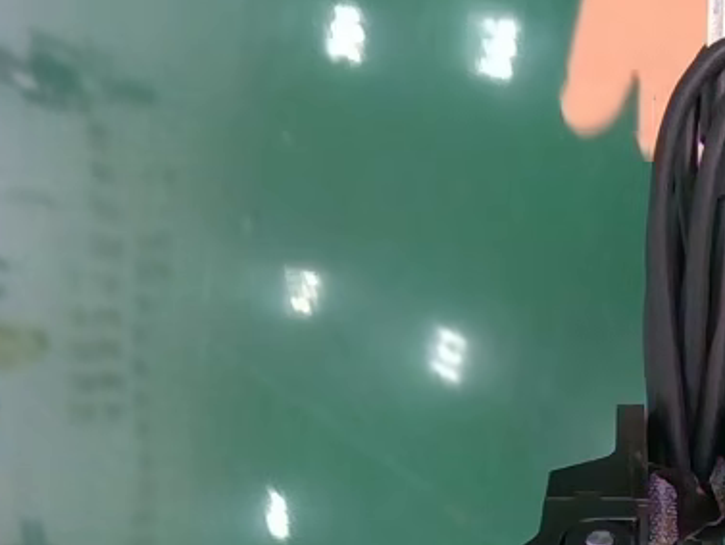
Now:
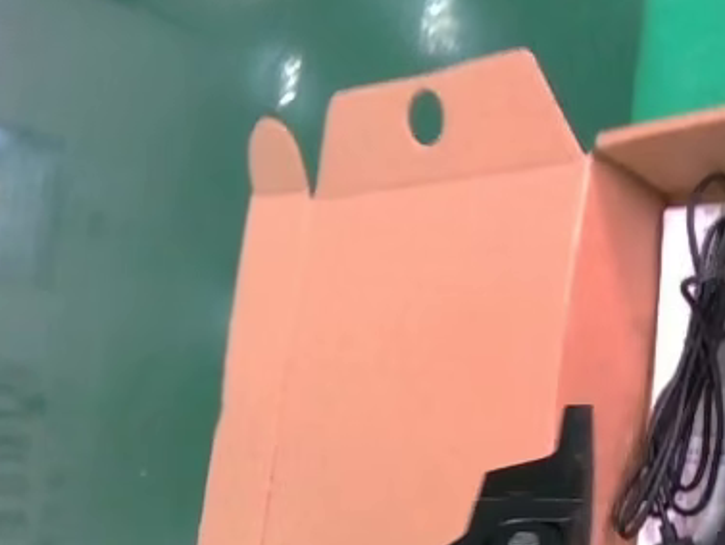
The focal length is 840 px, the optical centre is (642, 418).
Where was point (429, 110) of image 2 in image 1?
out of view
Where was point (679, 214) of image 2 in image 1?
out of view
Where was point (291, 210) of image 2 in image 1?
out of view
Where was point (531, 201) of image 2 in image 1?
out of view
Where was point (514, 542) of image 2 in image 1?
on the gripper
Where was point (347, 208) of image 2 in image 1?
out of view
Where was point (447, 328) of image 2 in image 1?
out of view
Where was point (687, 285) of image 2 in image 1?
out of view
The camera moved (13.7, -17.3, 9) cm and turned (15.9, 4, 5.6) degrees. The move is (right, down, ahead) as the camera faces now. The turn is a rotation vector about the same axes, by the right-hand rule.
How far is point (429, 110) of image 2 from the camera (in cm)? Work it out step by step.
In image 1: out of view, so can't triangulate
Depth ≈ 38.9 cm
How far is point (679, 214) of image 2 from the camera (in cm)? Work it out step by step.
In image 1: out of view, so can't triangulate
Depth ≈ 34.5 cm
